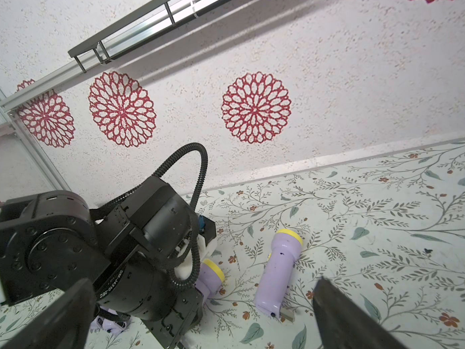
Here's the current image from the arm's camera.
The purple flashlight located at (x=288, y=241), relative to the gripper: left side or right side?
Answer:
right
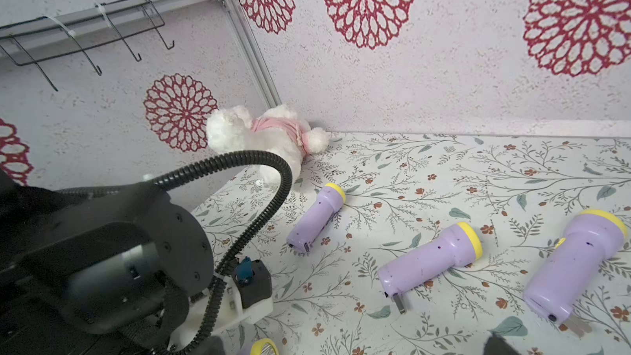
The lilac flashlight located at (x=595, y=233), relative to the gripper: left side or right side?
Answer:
right
